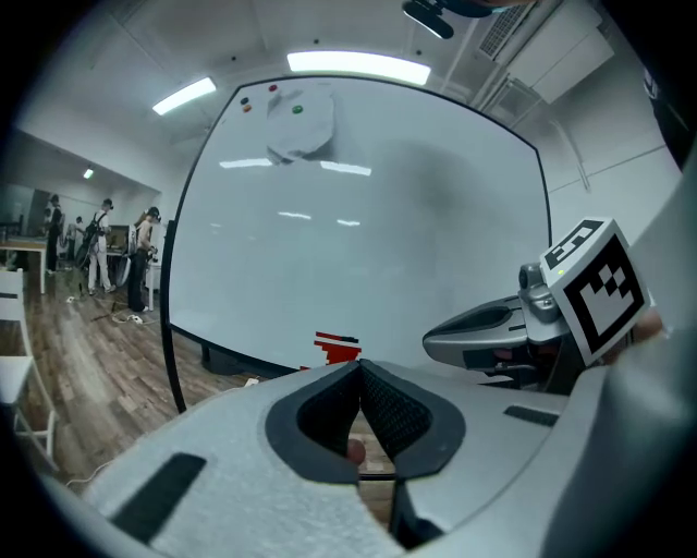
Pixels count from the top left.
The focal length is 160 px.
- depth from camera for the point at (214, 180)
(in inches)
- About 13.4in
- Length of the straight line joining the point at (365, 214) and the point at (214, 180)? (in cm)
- About 44.0cm
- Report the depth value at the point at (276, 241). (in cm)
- About 34.7cm
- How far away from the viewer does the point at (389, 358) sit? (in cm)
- About 35.4cm
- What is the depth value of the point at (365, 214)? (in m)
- About 0.348m
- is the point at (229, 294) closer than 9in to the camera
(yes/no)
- No
